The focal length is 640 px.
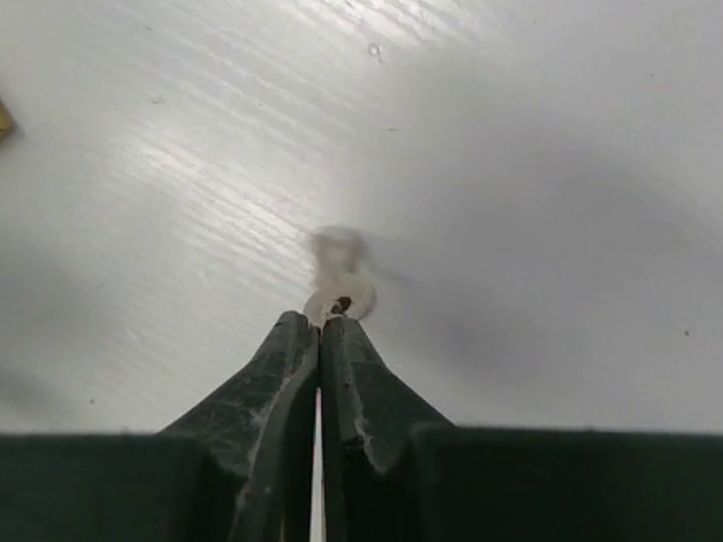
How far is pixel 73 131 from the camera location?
193 millimetres

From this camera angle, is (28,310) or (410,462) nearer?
(410,462)

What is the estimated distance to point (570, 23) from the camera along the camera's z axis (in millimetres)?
176

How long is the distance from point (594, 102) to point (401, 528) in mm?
168

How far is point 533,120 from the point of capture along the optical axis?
18.4 centimetres

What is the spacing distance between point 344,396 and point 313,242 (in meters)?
0.11

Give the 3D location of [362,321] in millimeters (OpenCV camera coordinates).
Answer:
(0, 16, 204)

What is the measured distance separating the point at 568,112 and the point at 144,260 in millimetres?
139

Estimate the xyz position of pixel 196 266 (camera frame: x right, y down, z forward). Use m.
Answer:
(-0.054, -0.001, 0.203)

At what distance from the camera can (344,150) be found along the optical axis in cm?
18.9

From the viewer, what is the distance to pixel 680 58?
17.7 cm

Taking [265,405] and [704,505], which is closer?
[704,505]

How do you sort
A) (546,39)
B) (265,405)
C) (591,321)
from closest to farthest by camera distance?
(265,405)
(546,39)
(591,321)

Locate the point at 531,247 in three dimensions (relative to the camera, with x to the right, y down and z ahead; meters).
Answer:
(0.051, -0.007, 0.195)

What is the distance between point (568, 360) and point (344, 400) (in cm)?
13.2

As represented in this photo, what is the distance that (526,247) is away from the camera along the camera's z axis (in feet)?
0.64

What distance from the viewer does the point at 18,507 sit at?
3.1 cm

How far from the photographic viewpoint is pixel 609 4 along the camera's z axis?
0.570 feet

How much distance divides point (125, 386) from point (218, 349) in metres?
0.04

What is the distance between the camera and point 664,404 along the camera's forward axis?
0.680ft

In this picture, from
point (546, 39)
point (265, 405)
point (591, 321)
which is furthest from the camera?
point (591, 321)

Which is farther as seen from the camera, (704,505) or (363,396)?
(363,396)

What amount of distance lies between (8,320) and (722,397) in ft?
0.78
